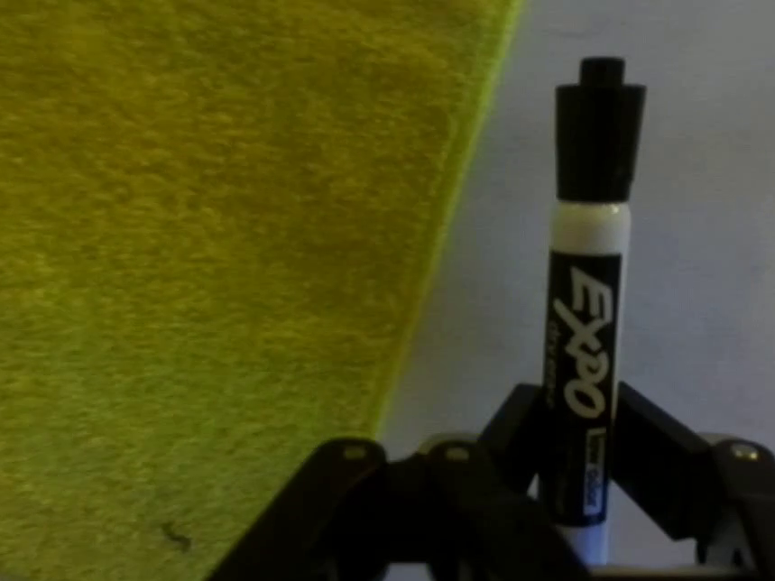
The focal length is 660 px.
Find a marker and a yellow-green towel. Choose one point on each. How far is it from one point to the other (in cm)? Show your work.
Marker: at (597, 105), depth: about 12.1 cm
Yellow-green towel: at (164, 165), depth: about 17.0 cm
Offset in the image plane: about 10.0 cm
Depth offset = 17.0 - 12.1 = 4.9 cm
Straight-line distance = sqrt(offset in the image plane^2 + depth offset^2) = sqrt(10.0^2 + 4.9^2) = 11.1 cm
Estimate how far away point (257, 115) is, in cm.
16.7
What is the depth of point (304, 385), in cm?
18.7
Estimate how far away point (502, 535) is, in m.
0.095
